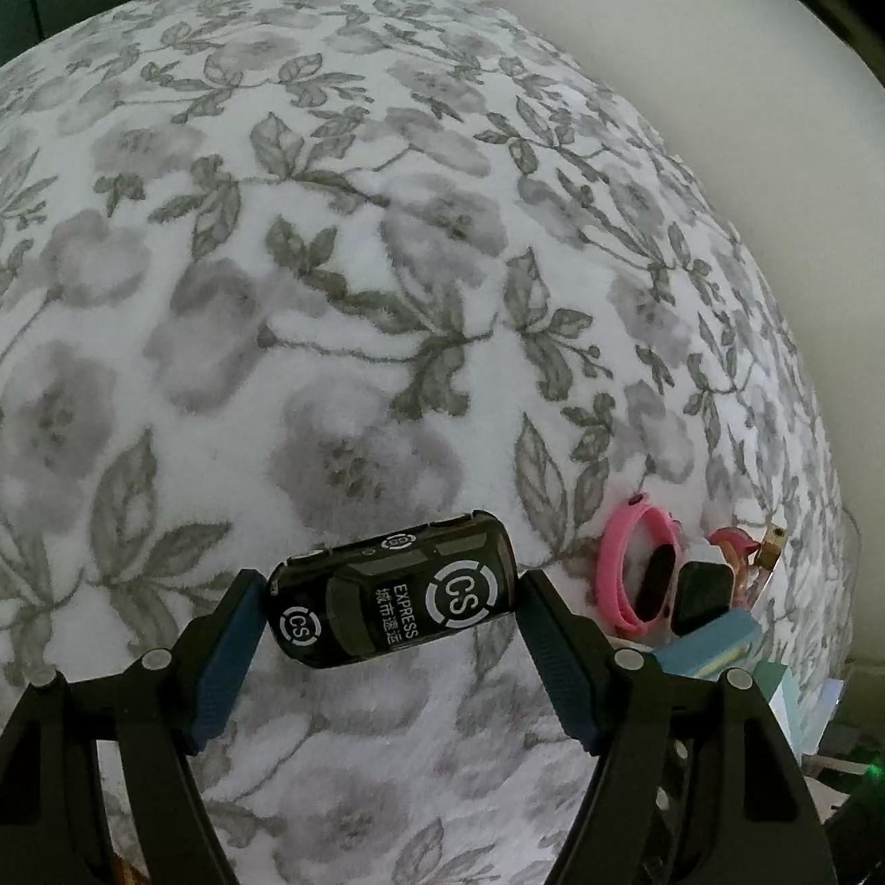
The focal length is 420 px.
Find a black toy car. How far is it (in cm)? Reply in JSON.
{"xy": [390, 591], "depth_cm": 9.9}
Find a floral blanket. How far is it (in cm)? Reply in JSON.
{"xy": [321, 306], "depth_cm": 15.5}
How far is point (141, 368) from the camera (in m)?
0.14
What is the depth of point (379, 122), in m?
0.18
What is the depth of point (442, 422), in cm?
16.2
